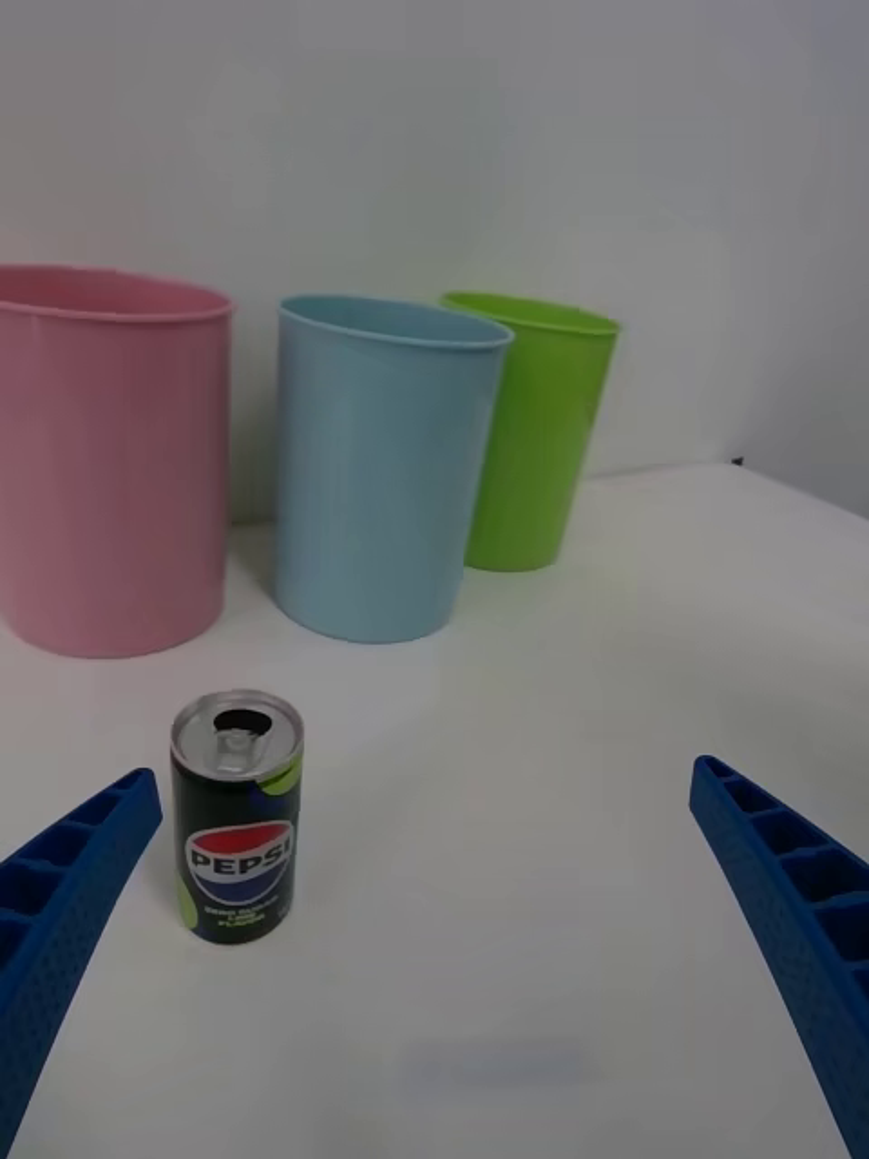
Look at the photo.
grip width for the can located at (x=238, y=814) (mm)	49
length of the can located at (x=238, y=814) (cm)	11.2
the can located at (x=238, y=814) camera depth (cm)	27.3
